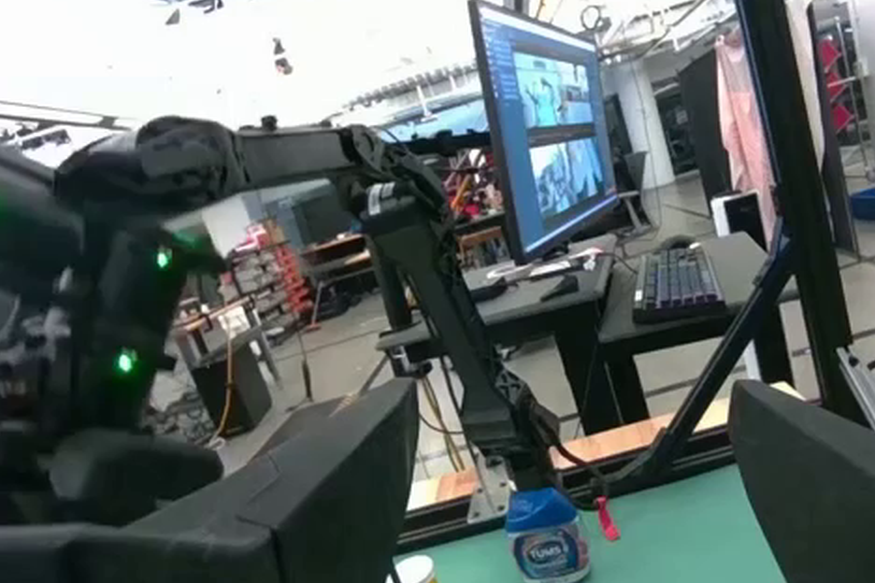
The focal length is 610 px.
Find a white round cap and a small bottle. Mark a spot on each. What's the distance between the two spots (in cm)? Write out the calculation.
White round cap: pixel (414, 567), depth: about 56.4 cm
Small bottle: pixel (546, 539), depth: about 56.4 cm
Offset across the image: about 12.7 cm
Depth offset = 56.4 - 56.4 = 0.0 cm
Straight-line distance = sqrt(offset across the image^2 + depth offset^2) = sqrt(12.7^2 + 0.0^2) = 12.7 cm
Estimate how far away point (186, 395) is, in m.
3.809
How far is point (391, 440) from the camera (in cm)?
8.9
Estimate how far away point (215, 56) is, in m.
4.086
